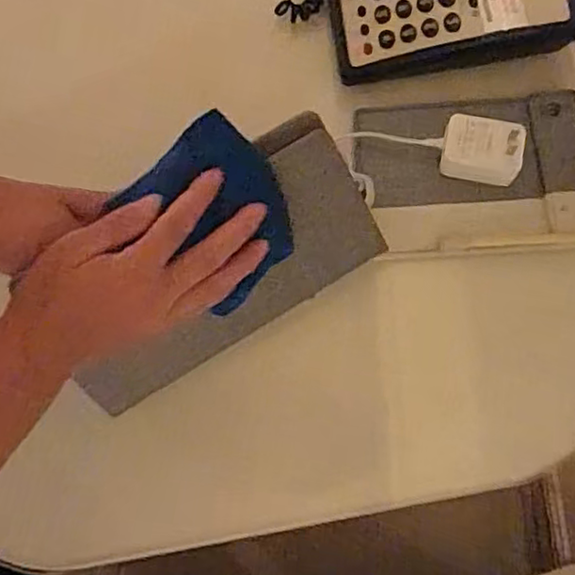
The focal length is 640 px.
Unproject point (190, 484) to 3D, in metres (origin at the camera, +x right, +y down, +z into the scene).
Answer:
(-0.068, 0.139, 0.493)

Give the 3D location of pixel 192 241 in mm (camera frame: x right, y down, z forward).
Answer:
(-56, -29, 388)

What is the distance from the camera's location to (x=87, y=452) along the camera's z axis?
1.644 feet

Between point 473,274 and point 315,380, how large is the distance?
0.148 metres

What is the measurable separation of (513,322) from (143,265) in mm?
278

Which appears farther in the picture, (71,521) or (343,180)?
(71,521)

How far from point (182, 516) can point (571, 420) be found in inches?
11.22

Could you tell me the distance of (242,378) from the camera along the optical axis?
0.514 metres

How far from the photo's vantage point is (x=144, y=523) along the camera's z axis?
490 millimetres

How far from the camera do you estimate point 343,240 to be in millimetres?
460

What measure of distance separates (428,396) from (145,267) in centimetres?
24.0

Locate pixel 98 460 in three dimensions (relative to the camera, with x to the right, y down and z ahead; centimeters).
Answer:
(-13.5, 12.3, 50.0)

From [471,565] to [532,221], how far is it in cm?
61.2

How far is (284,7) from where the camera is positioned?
54.0 cm

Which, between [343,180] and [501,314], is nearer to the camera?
[343,180]

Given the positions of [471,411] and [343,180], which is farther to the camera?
[471,411]

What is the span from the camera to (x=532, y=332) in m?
0.477

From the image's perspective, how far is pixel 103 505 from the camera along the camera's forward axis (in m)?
0.495

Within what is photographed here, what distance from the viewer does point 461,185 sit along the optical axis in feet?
1.615

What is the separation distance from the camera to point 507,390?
0.478m

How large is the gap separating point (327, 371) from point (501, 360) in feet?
0.433
